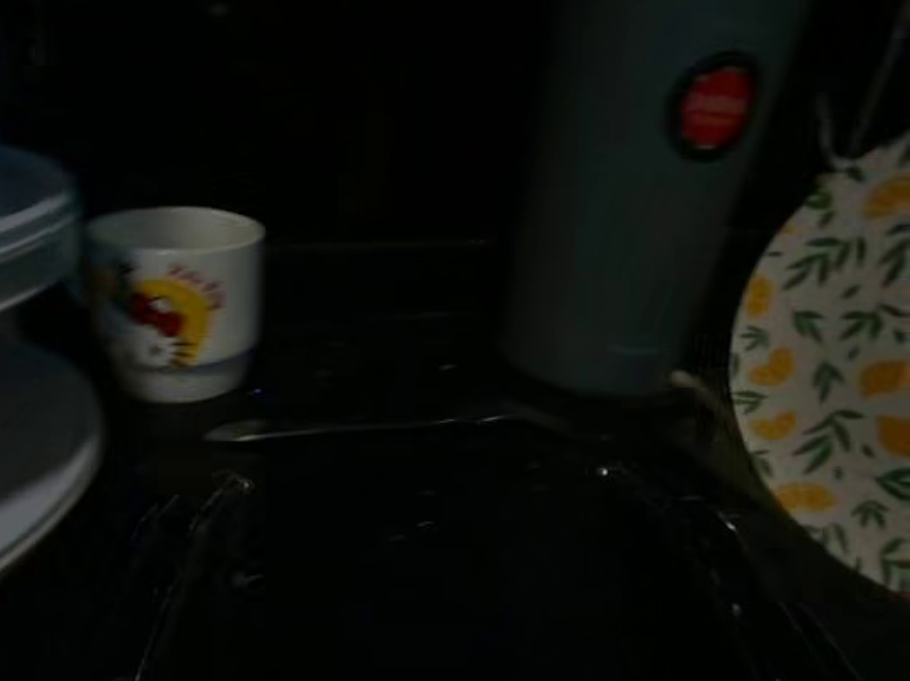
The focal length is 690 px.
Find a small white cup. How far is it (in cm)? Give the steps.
Location: (173, 269)
Opposite edges: (93, 305), (259, 305)
Size in pixels = 259 - 93 = 166 px
Physical size: about 7.7 cm
Depth = focal length * physical size / size in pixels = 690 * 7.7 / 166 = 32.0 cm
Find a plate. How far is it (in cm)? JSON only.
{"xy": [818, 368], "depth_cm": 29.9}
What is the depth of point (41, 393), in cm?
29.9
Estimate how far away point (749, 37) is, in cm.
30.8
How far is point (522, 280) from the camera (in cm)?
39.0
